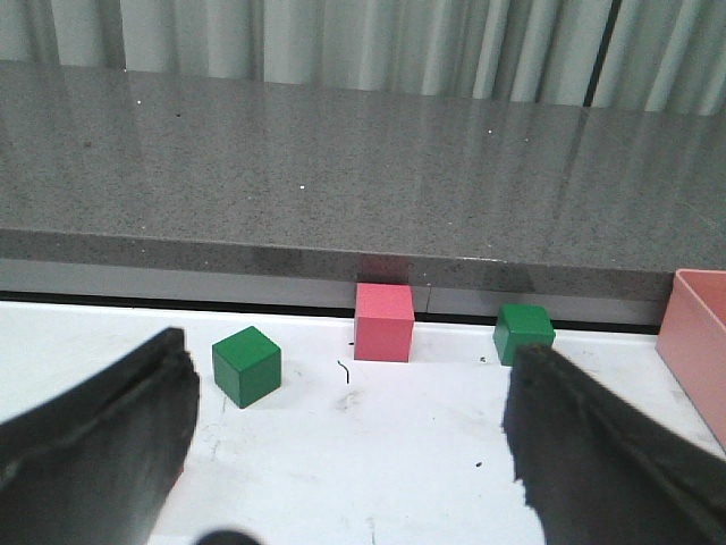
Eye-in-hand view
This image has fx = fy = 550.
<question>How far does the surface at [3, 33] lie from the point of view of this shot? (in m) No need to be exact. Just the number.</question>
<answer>1.11</answer>
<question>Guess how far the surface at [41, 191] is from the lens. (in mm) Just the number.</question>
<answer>675</answer>
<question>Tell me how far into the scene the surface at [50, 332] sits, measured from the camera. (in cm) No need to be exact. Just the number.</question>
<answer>61</answer>
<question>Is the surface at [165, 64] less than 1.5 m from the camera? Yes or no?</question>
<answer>yes</answer>
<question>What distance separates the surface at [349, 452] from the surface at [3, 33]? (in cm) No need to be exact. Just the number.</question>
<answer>111</answer>
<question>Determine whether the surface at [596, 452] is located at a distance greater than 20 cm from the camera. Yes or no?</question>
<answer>no</answer>
